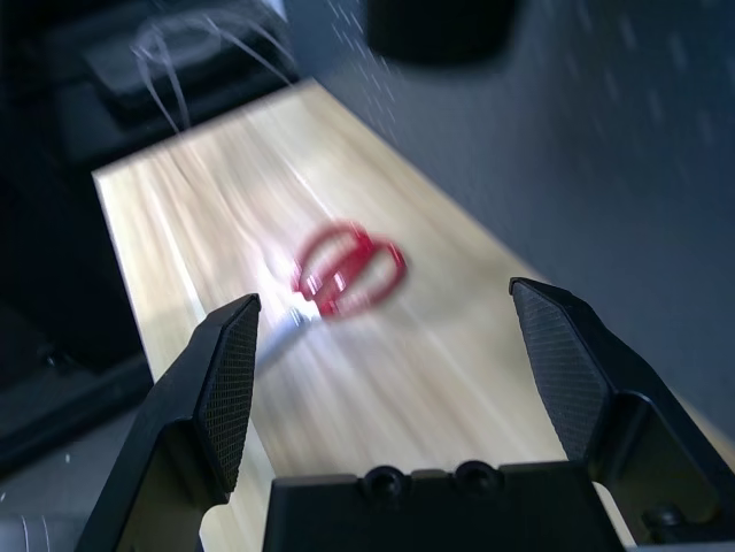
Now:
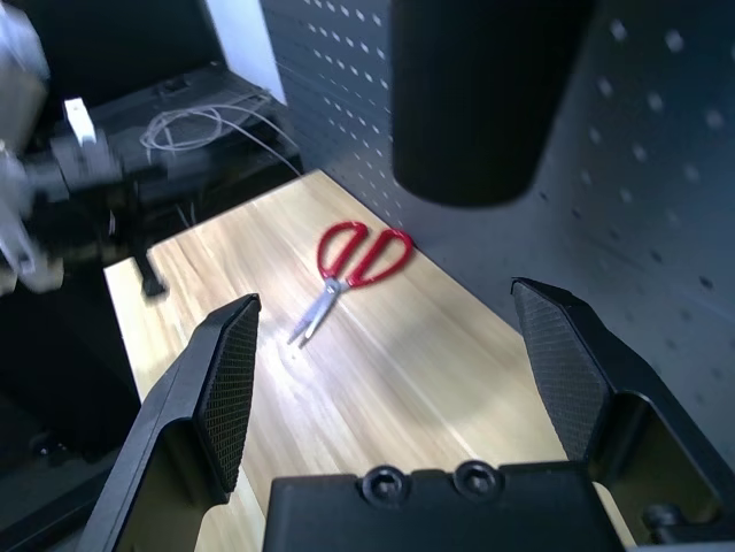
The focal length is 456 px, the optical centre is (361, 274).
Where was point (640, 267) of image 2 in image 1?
[623, 172]
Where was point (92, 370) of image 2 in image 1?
[93, 285]
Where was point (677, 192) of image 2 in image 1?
[665, 86]
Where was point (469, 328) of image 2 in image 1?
[455, 244]
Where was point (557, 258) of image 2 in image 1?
[544, 167]
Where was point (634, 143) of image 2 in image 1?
[627, 32]
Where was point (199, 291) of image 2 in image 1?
[189, 199]
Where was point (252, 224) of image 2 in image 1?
[246, 138]
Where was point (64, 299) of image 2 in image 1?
[62, 212]
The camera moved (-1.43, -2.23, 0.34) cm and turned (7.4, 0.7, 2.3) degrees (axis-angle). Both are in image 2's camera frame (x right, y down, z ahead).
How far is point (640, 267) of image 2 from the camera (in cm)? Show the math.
In image 1: (623, 172)
Lens distortion: small
Corrected for the turn = (623, 172) rotated by (-7.4, -0.7, -2.3) degrees = (607, 223)
Shift in y = 223 − 267 = -44 px
Pixels from centre = 223 − 274 = -51 px
Depth = (focal length × move down − pixels from centre × move ahead) / shift = (456 × (-2.23) − (-51) × 0.34) / (-44) = (-1016.88 − (-17.34)) / (-44) = -999.54 / (-44) = 22.7 cm
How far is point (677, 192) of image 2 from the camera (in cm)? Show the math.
In image 1: (665, 86)
Lens distortion: small
Corrected for the turn = (665, 86) rotated by (-7.4, -0.7, -2.3) degrees = (638, 142)
Shift in y = 142 − 192 = -50 px
Pixels from centre = 142 − 274 = -132 px
Depth = (focal length × move down − pixels from centre × move ahead) / shift = (456 × (-2.23) − (-132) × 0.34) / (-50) = (-1016.88 − (-44.88)) / (-50) = -972 / (-50) = 19.4 cm
